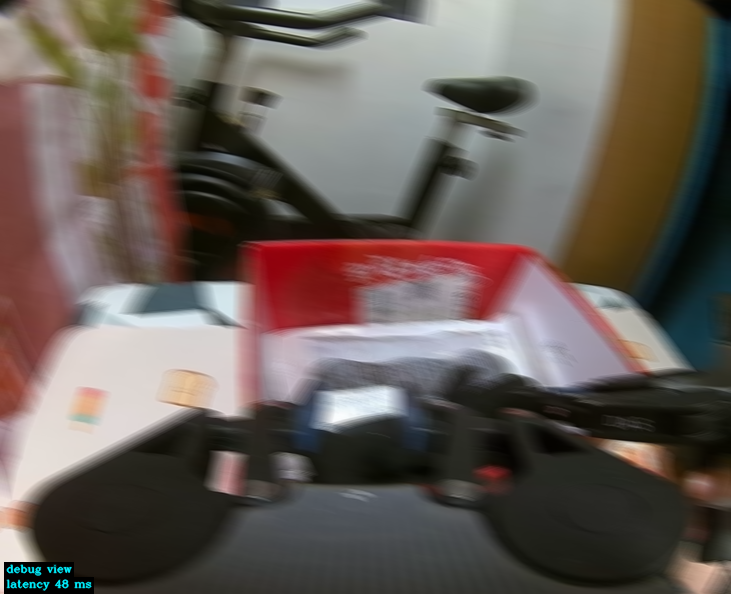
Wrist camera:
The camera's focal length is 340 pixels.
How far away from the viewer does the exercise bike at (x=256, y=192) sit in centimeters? 74.8 cm.
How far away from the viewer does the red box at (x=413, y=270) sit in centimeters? 33.1 cm.
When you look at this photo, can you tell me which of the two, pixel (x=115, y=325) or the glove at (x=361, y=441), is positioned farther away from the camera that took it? Pixel (x=115, y=325).
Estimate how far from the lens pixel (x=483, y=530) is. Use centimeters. 4.6 cm.
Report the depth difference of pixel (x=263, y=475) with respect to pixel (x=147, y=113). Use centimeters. -38.7 cm.
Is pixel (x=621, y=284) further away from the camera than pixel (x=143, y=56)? Yes.
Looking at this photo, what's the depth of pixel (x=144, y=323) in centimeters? 35.7 cm.
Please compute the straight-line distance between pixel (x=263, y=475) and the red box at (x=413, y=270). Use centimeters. 28.7 cm.
